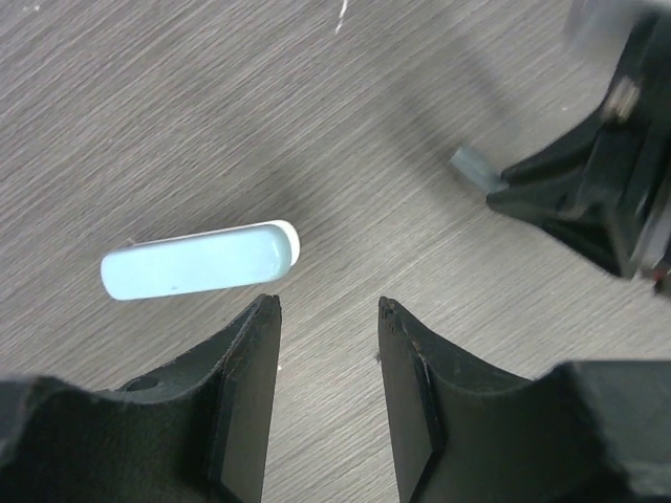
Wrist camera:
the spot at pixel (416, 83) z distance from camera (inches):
9.7
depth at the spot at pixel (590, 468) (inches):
1.3
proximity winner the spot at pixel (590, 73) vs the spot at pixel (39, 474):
spot at pixel (39, 474)
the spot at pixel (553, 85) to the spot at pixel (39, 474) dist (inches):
11.5
